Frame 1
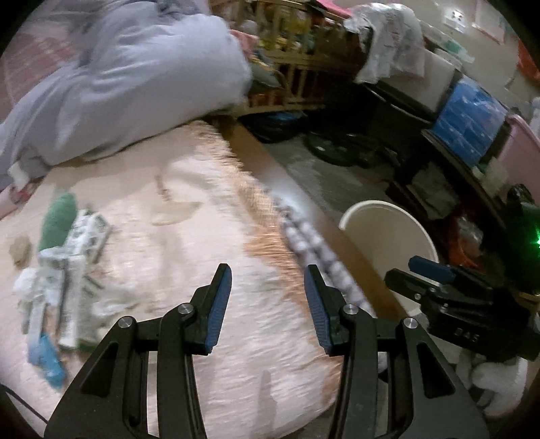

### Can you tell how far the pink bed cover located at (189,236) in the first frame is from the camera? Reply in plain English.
Looks like 8.9 in.

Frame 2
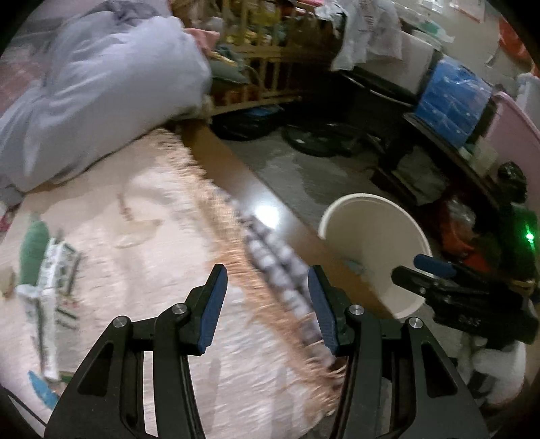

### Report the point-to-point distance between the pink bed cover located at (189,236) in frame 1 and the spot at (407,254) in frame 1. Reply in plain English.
Somewhere around 19.3 in.

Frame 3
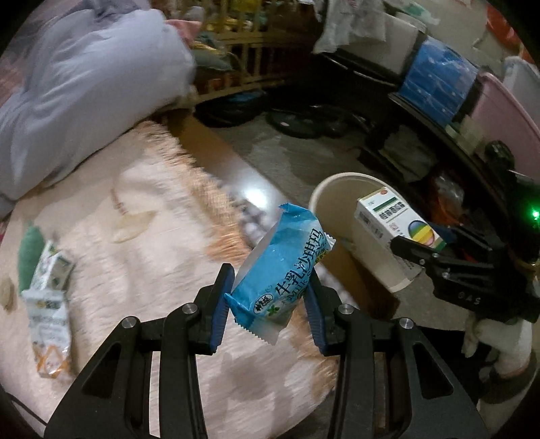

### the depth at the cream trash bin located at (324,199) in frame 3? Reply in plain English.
Approximately 16.3 in.

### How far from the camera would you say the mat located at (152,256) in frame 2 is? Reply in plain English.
Depth: 7.8 in.

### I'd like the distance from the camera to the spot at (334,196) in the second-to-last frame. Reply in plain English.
About 36.0 in from the camera.

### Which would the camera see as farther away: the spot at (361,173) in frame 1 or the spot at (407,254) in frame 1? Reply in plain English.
The spot at (361,173) in frame 1, it's more distant.

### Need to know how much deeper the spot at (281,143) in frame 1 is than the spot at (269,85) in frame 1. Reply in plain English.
Close to 27.9 in.

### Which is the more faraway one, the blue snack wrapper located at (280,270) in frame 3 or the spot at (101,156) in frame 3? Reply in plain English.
The spot at (101,156) in frame 3 is the farther one.

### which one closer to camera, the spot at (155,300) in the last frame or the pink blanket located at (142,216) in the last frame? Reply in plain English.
The spot at (155,300) in the last frame.

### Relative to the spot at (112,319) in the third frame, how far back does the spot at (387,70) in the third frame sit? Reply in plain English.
By about 21.1 in.

